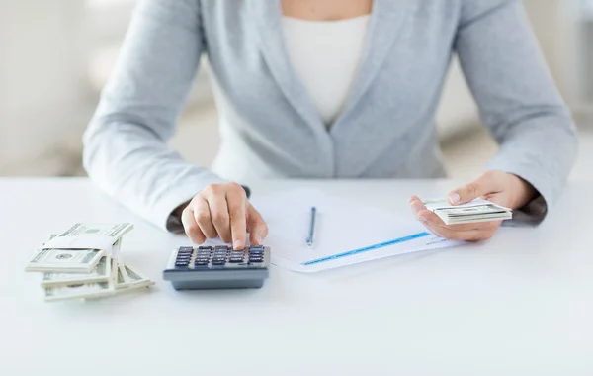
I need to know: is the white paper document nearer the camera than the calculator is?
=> nope
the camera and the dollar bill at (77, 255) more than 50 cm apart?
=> yep
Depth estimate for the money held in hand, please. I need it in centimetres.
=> It's roughly 133 cm from the lens.
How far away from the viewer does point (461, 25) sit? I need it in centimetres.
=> It's roughly 178 cm from the lens.
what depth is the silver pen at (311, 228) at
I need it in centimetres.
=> That's 141 cm.
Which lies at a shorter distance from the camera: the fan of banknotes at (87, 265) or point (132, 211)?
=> The fan of banknotes at (87, 265) is closer to the camera.
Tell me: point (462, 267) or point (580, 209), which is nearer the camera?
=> I'd say point (462, 267).
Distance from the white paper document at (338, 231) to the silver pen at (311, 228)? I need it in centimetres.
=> roughly 4 cm
